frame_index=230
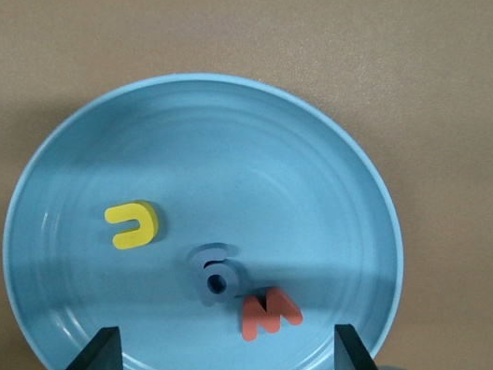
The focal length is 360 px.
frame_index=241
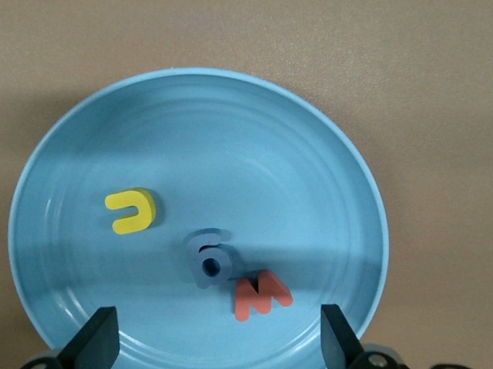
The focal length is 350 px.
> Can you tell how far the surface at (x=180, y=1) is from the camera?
Roughly 17.1 cm.
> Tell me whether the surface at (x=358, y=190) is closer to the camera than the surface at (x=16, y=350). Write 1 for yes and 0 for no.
1
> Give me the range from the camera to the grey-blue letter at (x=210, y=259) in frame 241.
Roughly 20.0 cm.
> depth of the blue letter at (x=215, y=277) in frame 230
Roughly 19.9 cm.
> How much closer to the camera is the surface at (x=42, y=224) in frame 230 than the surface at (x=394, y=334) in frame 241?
3.6 cm.
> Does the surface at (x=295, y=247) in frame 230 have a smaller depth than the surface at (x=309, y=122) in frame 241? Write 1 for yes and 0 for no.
0
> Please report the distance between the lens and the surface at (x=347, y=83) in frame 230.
Roughly 18.1 cm.
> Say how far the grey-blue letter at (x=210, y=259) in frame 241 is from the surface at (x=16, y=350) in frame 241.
Roughly 14.6 cm.
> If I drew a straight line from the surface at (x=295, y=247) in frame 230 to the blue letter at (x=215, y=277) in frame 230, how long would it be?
Roughly 4.7 cm.
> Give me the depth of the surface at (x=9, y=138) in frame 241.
Roughly 18.7 cm.
